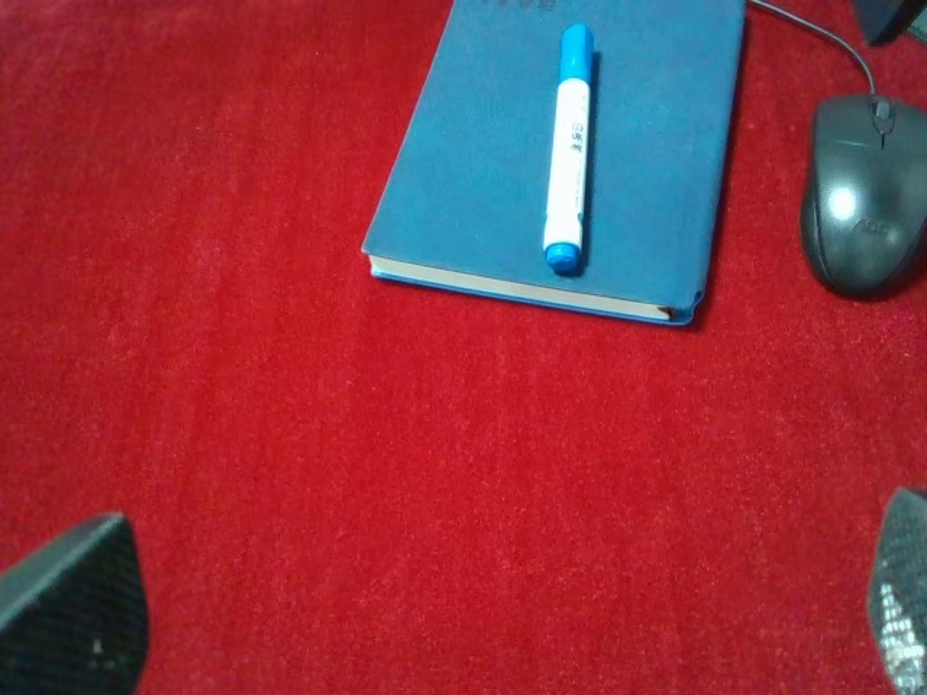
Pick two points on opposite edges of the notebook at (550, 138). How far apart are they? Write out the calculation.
True size ≈ 15.4 cm
Edge pixels: (412, 118), (723, 165)
Size in pixels = sqrt((723 - 412)^2 + (165 - 118)^2) = 315 px
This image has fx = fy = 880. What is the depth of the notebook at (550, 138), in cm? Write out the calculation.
Distance from the camera = focal length * true size / size in pixels = 880 * 15.4 / 315 = 43.0 cm
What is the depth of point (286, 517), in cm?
36.4
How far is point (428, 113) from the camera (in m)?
0.447
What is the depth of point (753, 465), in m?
0.358
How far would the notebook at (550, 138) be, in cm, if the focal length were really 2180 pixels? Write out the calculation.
Distance from the camera = focal length * true size / size in pixels = 2180 * 15.4 / 315 = 106.6 cm
